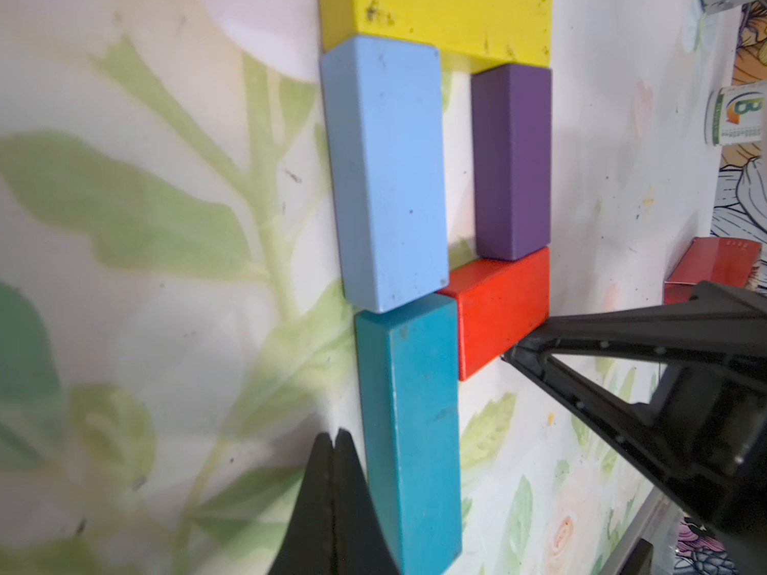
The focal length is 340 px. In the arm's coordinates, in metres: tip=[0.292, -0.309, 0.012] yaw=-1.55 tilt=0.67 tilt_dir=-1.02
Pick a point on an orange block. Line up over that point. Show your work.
Orange block: pixel (499, 292)
Going straight down, the gripper lands at: (324, 440)
Error right in the image ≈ 0.064 m
Error up in the image ≈ 0.035 m
Image right, in the arm's axes = (cos(yaw), sin(yaw)) = (cos(-1.55), sin(-1.55)) = (0.021, -1.000)
Image up, in the arm's axes = (-sin(yaw), cos(yaw)) = (1.000, 0.021)
Move = error right × image right + error up × image up = 0.064 × (0.021, -1.000) + 0.035 × (1.000, 0.021) = (0.036, -0.063) m
Goal = tip + move = (0.292, -0.309) + (0.036, -0.063) = (0.328, -0.372) m
Length of the move = √(0.036² + (-0.063)²) = 0.073 m
Lined up already (within 0.02 m)? 0.073 ≥ 0.02, so no
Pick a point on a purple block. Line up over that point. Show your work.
Purple block: pixel (513, 88)
Going straight down, the gripper lands at: (324, 440)
Error right in the image ≈ 0.066 m
Error up in the image ≈ 0.099 m
Image right, in the arm's axes = (cos(yaw), sin(yaw)) = (cos(-1.55), sin(-1.55)) = (0.021, -1.000)
Image up, in the arm's axes = (-sin(yaw), cos(yaw)) = (1.000, 0.021)
Move = error right × image right + error up × image up = 0.066 × (0.021, -1.000) + 0.099 × (1.000, 0.021) = (0.100, -0.064) m
Goal = tip + move = (0.292, -0.309) + (0.100, -0.064) = (0.392, -0.373) m
Length of the move = √(0.100² + (-0.064)²) = 0.119 m
Lined up already (within 0.02 m)? 0.119 ≥ 0.02, so no
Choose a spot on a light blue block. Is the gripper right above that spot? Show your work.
Light blue block: pixel (380, 75)
Going straight down, the gripper lands at: (324, 440)
Error right in the image ≈ 0.008 m
Error up in the image ≈ 0.092 m
Image right, in the arm's axes = (cos(yaw), sin(yaw)) = (cos(-1.55), sin(-1.55)) = (0.021, -1.000)
Image up, in the arm's axes = (-sin(yaw), cos(yaw)) = (1.000, 0.021)
Move = error right × image right + error up × image up = 0.008 × (0.021, -1.000) + 0.092 × (1.000, 0.021) = (0.092, -0.006) m
Goal = tip + move = (0.292, -0.309) + (0.092, -0.006) = (0.384, -0.315) m
Length of the move = √(0.092² + (-0.006)²) = 0.092 m
Lined up (within 0.02 m)? 0.092 ≥ 0.02, so no
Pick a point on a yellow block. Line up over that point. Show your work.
Yellow block: pixel (475, 9)
Going straight down, the gripper lands at: (324, 440)
Error right in the image ≈ 0.043 m
Error up in the image ≈ 0.114 m
Image right, in the arm's axes = (cos(yaw), sin(yaw)) = (cos(-1.55), sin(-1.55)) = (0.021, -1.000)
Image up, in the arm's axes = (-sin(yaw), cos(yaw)) = (1.000, 0.021)
Move = error right × image right + error up × image up = 0.043 × (0.021, -1.000) + 0.114 × (1.000, 0.021) = (0.115, -0.041) m
Goal = tip + move = (0.292, -0.309) + (0.115, -0.041) = (0.407, -0.350) m
Length of the move = √(0.115² + (-0.041)²) = 0.122 m
Lined up already (within 0.02 m)? 0.122 ≥ 0.02, so no
